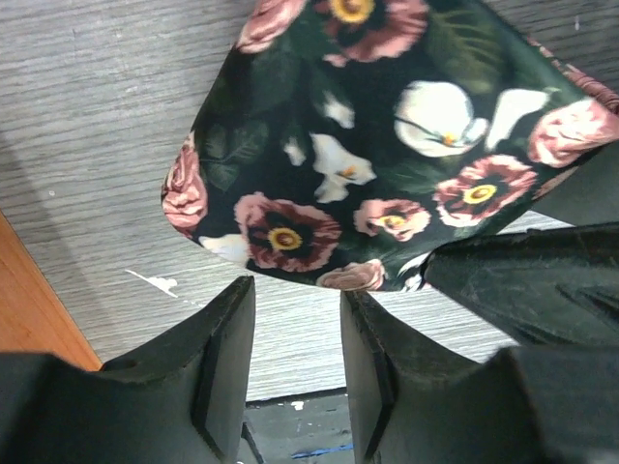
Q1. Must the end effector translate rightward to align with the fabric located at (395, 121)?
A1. yes

